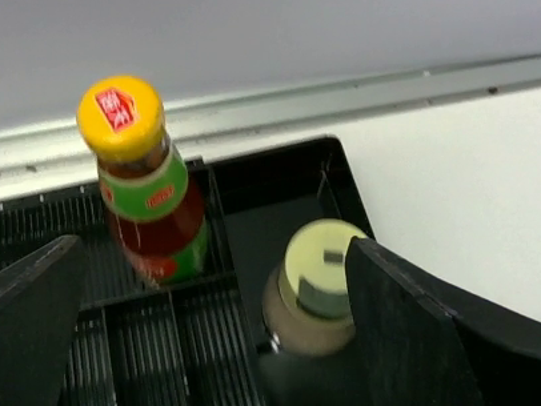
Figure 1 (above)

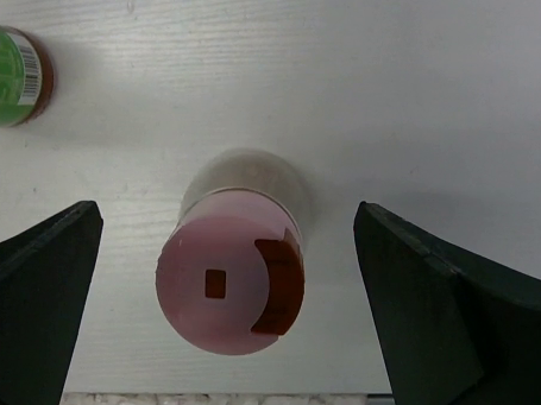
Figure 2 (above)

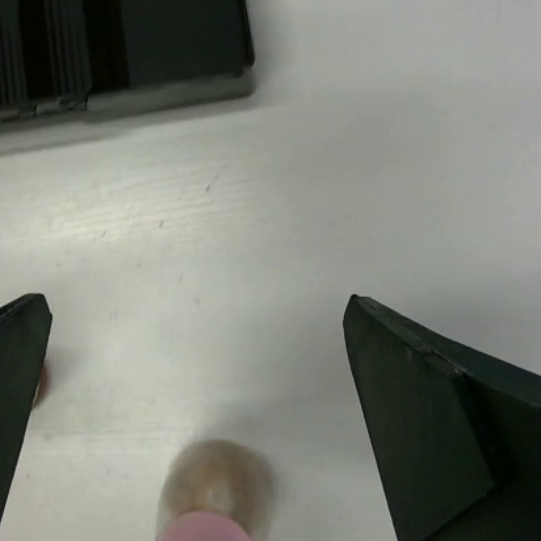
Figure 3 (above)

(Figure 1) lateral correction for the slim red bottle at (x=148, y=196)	left
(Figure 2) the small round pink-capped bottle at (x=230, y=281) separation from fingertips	2.1 cm
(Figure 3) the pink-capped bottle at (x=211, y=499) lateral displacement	right: 0.9 cm
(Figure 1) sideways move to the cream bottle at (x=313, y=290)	right: 4.8 cm
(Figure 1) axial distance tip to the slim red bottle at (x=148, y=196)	6.1 cm
